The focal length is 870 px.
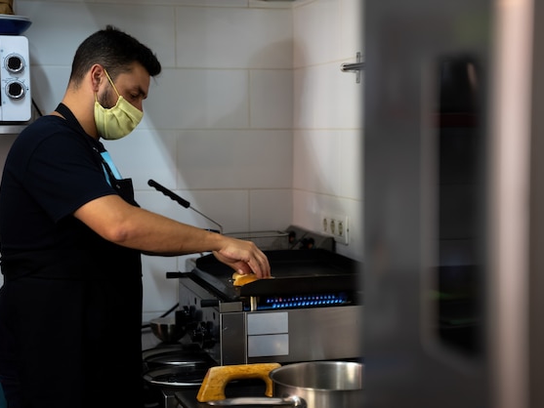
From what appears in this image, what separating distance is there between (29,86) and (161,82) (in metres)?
0.52

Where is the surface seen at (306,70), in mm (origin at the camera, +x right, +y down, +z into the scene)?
(113, -441, 2864)

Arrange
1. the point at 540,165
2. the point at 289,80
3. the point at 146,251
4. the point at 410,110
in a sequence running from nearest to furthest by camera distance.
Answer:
the point at 540,165, the point at 410,110, the point at 146,251, the point at 289,80

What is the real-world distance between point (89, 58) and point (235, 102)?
958 mm

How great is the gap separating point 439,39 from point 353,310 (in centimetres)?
171

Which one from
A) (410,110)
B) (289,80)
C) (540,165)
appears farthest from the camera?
(289,80)

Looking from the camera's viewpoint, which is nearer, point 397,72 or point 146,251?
point 397,72

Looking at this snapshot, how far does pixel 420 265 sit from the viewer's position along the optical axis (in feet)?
1.56

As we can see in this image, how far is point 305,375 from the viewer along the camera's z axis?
182 cm

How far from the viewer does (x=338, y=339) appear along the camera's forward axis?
6.94 feet

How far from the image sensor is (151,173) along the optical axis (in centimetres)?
288

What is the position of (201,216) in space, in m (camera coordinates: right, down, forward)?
(-0.24, 0.04, 2.92)

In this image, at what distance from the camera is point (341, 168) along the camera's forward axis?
2586mm

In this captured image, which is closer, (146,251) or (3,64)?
(146,251)

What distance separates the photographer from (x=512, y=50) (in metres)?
0.38

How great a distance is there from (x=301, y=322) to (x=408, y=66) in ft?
5.39

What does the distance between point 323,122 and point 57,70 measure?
870 mm

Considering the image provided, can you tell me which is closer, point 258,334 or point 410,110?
point 410,110

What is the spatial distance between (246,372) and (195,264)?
2.53ft

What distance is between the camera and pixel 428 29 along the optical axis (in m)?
0.45

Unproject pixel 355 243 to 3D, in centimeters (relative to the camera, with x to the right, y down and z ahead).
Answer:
(24, 11, 246)

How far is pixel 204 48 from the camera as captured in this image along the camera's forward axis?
2912mm

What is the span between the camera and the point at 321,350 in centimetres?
211
